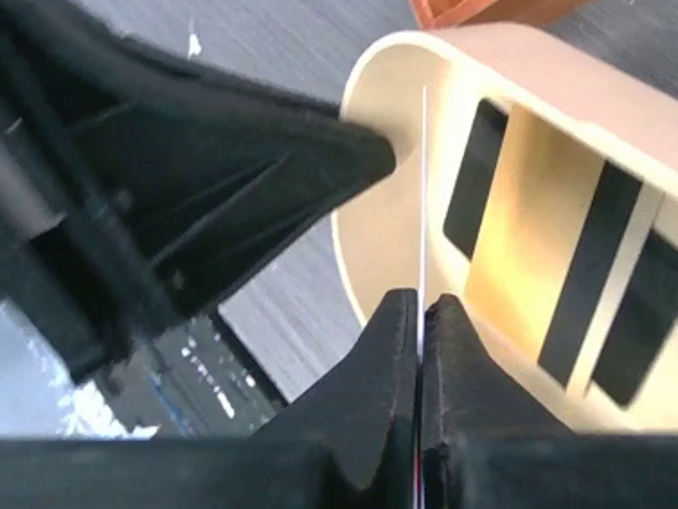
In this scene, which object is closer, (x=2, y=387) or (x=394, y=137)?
(x=394, y=137)

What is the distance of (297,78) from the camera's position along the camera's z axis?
0.383m

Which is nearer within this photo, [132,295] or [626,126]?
[626,126]

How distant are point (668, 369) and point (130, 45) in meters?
0.159

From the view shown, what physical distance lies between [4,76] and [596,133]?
11.7 cm

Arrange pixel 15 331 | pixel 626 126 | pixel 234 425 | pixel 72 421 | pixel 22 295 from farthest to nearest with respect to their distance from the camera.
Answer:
pixel 15 331 → pixel 72 421 → pixel 234 425 → pixel 22 295 → pixel 626 126

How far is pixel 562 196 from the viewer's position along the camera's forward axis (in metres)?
0.207

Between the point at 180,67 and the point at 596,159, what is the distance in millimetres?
109

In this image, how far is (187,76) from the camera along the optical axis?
0.204 metres

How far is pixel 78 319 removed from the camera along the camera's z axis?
0.605 ft

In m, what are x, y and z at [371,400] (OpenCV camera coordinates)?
(0.004, 0.017, 0.091)

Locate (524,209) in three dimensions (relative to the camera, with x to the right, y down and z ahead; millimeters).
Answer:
(54, -13, 220)

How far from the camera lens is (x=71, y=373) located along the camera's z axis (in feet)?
0.621

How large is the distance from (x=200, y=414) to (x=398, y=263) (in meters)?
0.235

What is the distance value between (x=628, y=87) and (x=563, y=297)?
0.235ft

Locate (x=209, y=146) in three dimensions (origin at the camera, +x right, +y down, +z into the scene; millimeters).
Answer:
(-32, -27, 199)

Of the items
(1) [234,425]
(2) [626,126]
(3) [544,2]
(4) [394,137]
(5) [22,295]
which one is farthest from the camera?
(1) [234,425]

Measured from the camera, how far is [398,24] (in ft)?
1.122

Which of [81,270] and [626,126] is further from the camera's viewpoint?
[81,270]

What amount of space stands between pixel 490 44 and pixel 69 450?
0.164 meters

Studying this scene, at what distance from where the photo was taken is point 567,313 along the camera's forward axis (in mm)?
218

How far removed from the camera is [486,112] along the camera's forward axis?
0.222 meters

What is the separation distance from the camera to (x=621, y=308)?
0.201 metres
